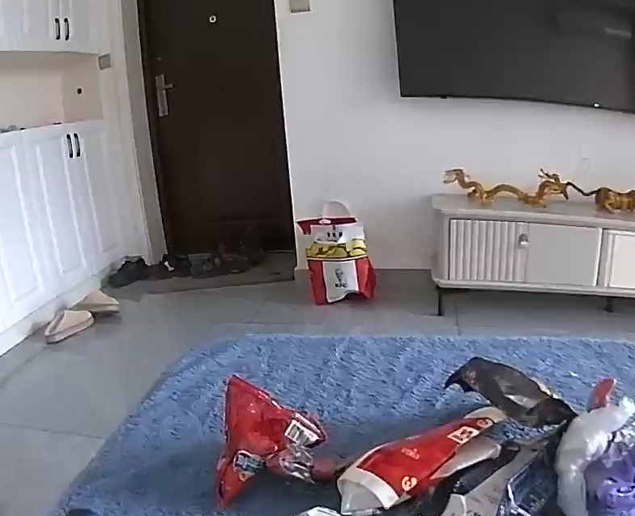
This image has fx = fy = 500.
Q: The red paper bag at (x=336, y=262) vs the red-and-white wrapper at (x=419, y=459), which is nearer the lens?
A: The red-and-white wrapper
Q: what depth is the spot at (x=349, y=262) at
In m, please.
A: Approximately 1.950 meters
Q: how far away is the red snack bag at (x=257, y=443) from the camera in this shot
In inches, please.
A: Approximately 14.1 inches
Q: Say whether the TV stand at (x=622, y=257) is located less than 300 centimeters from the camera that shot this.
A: Yes
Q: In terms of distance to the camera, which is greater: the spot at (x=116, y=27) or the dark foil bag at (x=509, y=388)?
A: The spot at (x=116, y=27)
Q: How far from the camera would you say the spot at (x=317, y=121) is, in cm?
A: Approximately 204.7 centimeters
